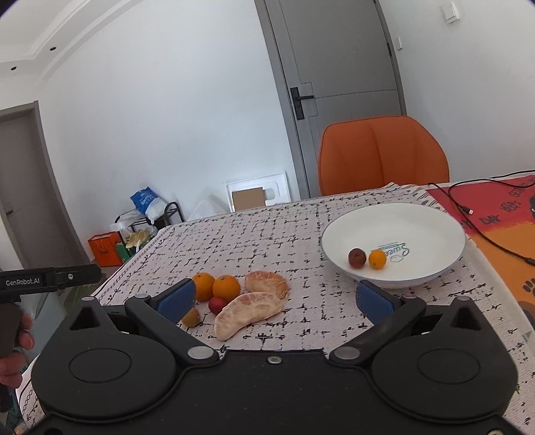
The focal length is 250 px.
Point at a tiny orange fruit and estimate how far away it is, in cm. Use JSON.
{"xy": [227, 289], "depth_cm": 31.6}
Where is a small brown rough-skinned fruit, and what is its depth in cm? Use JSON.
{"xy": [357, 256], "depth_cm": 31.2}
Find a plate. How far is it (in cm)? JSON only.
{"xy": [420, 239], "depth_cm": 33.2}
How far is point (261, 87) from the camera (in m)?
1.581
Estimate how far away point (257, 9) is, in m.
1.311
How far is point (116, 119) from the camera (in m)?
1.759
